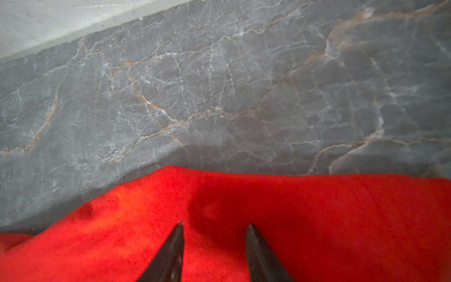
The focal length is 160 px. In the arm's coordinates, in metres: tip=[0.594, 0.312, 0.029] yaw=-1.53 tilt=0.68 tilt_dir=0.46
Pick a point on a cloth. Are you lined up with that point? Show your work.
Cloth: at (343, 227)
Spot straight below the gripper: (217, 228)
Offset right in the image ≈ 0.067 m
Offset up in the image ≈ 0.006 m
Image right, in the arm's axes = (cos(yaw), sin(yaw)) = (cos(-1.53), sin(-1.53)) = (0.041, -0.999)
Image up, in the arm's axes = (-sin(yaw), cos(yaw)) = (0.999, 0.041)
Move = offset right * image right + offset up * image up = 0.067 * (0.041, -0.999) + 0.006 * (0.999, 0.041) = (0.009, -0.067) m
Target = tip + move = (0.594, 0.312) + (0.009, -0.067) = (0.603, 0.245) m
Length of the move = sqrt(0.009^2 + (-0.067)^2) = 0.068 m
Lined up (within 0.02 m)? 0.068 >= 0.02, so no
